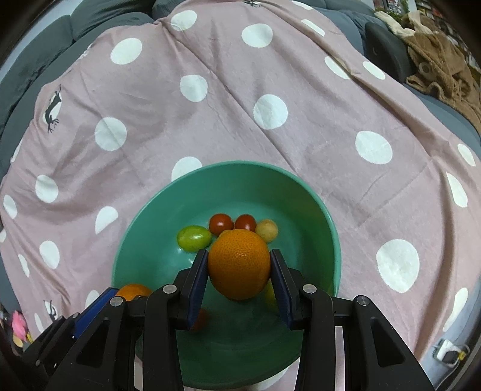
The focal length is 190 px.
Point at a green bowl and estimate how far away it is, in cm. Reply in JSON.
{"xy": [244, 345], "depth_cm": 14.1}
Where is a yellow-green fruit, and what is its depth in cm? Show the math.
Position in the image: (266, 228)
Edges: (259, 221), (275, 238)
Size in the image = sqrt((275 - 259)^2 + (238 - 221)^2) = 23 px
Actual size ≈ 2.5 cm
Distance from the camera = focal length * actual size / size in the image = 190 * 2.5 / 23 = 20.7 cm
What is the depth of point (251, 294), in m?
0.107
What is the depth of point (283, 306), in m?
0.077
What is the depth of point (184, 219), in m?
0.225
